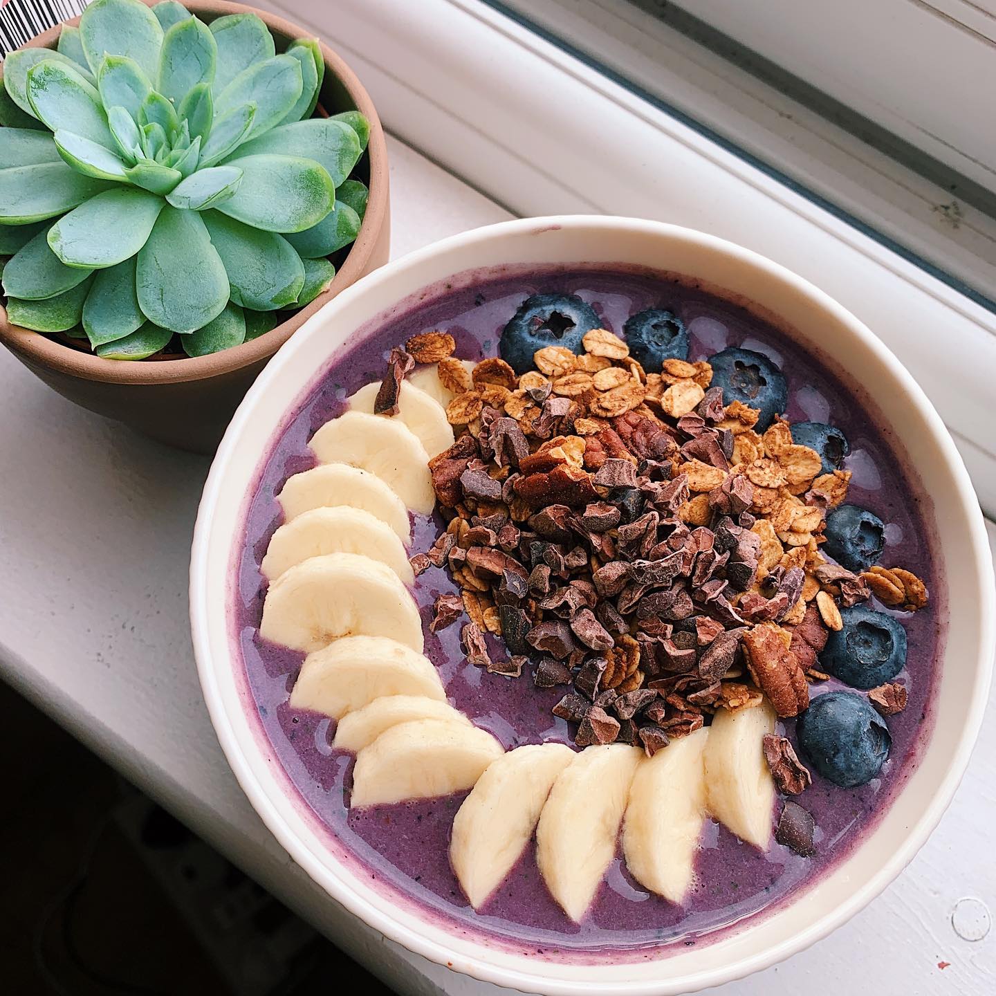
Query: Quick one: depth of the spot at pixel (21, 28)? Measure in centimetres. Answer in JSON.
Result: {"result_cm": 37}
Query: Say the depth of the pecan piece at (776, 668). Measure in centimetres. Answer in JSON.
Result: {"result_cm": 29}
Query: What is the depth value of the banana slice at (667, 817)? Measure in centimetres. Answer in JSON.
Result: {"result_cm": 29}
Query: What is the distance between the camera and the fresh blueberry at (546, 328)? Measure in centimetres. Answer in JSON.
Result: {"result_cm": 32}
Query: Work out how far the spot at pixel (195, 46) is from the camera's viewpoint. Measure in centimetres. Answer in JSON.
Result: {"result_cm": 31}
